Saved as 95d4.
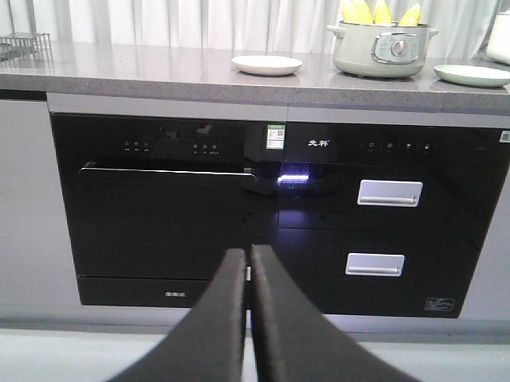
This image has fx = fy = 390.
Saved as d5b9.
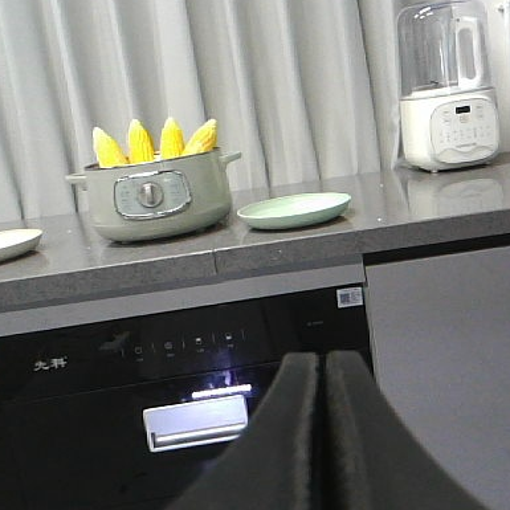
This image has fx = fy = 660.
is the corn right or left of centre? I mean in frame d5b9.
left

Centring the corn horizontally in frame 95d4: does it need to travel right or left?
left

